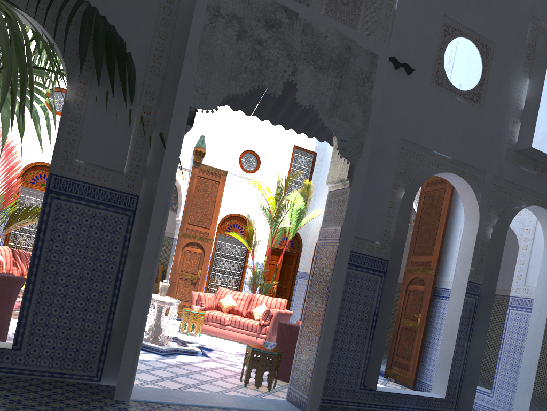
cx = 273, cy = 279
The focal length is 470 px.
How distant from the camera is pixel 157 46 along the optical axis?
2.70 m

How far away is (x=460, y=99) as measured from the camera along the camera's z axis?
3618 mm

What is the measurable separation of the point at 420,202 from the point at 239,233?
287 centimetres

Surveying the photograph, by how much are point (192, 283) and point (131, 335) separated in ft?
16.7

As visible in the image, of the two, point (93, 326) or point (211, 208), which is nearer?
point (93, 326)

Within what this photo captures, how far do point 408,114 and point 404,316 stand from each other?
9.10 ft

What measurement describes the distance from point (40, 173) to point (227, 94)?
5.07 m

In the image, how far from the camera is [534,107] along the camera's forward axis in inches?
150

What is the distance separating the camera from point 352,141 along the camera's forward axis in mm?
2926

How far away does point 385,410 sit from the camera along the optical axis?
11.6 ft

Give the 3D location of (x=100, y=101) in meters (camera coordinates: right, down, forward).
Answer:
(-0.96, -0.98, 2.59)

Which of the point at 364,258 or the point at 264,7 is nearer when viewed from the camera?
the point at 264,7

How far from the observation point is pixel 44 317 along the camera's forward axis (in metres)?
2.56

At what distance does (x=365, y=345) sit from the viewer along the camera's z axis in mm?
3419

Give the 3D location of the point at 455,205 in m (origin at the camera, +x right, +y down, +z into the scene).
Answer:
(2.05, -0.84, 5.28)

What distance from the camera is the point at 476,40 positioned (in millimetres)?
3644

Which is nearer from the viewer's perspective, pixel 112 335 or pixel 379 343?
pixel 112 335

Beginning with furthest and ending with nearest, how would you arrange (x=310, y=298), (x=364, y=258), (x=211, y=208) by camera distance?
1. (x=211, y=208)
2. (x=364, y=258)
3. (x=310, y=298)

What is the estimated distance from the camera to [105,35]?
8.28 ft

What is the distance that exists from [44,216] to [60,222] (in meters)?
0.09

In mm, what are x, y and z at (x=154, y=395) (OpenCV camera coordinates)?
(-674, 657, 2652)

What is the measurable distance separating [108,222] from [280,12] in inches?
60.9

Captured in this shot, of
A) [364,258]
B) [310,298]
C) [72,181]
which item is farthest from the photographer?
[364,258]
